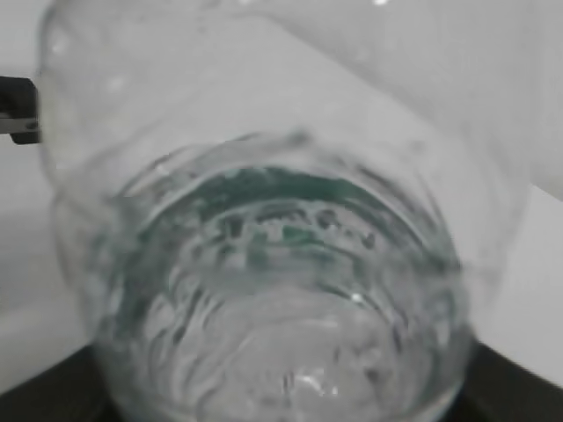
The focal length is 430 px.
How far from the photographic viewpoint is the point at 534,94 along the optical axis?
368 millimetres

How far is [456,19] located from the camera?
1.260 feet

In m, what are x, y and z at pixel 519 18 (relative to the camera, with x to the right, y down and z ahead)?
(0.195, -0.146, 0.359)

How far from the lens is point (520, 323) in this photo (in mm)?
247

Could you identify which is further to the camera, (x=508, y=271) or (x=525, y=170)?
(x=525, y=170)

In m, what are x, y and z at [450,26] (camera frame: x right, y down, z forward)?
(0.149, -0.150, 0.387)

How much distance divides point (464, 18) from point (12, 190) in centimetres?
38.0

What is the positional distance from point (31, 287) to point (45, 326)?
0.028 meters

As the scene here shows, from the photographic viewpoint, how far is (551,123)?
36.6cm

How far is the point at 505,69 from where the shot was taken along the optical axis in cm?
37.7

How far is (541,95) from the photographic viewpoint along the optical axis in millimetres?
364

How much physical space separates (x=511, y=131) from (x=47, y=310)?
0.381 m

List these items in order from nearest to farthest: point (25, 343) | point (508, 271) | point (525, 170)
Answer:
point (25, 343)
point (508, 271)
point (525, 170)

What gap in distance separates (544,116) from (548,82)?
0.093 feet

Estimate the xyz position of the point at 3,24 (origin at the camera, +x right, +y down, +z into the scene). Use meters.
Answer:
(-0.215, -0.132, 0.334)

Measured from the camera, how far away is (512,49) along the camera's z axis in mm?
369

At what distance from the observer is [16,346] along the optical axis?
0.193 m

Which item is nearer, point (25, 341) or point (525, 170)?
point (25, 341)

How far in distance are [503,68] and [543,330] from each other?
233mm

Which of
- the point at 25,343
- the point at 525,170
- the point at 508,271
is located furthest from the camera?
the point at 525,170

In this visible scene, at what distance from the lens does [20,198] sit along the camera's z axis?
0.272 m

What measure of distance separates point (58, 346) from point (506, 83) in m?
0.386
